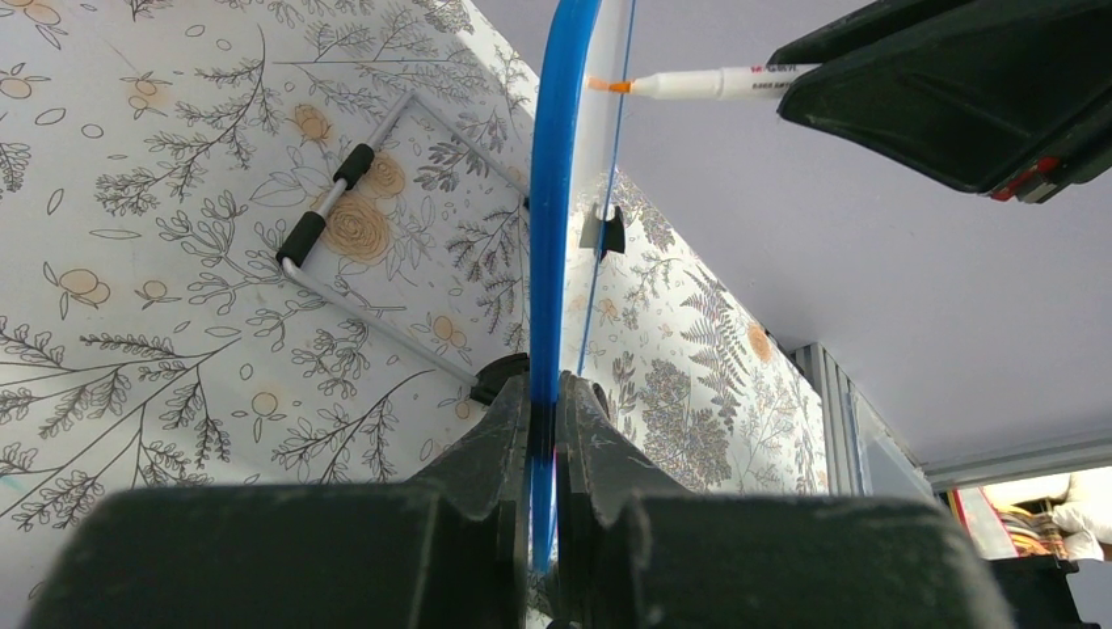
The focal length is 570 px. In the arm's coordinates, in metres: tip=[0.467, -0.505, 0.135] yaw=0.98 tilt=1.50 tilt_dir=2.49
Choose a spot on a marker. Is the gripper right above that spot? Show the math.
Marker: at (758, 81)
Going straight down, the gripper lands at: (354, 491)
Gap right in the image ≈ 0.026 m
Gap up in the image ≈ 0.091 m
Image right, in the arm's axes = (cos(yaw), sin(yaw)) = (cos(0.98), sin(0.98)) = (0.557, 0.830)
Image up, in the arm's axes = (-sin(yaw), cos(yaw)) = (-0.830, 0.557)
Move = gap right × image right + gap up × image up = 0.026 × (0.557, 0.830) + 0.091 × (-0.830, 0.557) = (-0.061, 0.072) m
Target = tip + move = (0.467, -0.505) + (-0.061, 0.072) = (0.406, -0.433) m
Distance to move = √((-0.061)² + 0.072²) = 0.094 m
Lined up (within 0.02 m)? 0.094 ≥ 0.02, so no
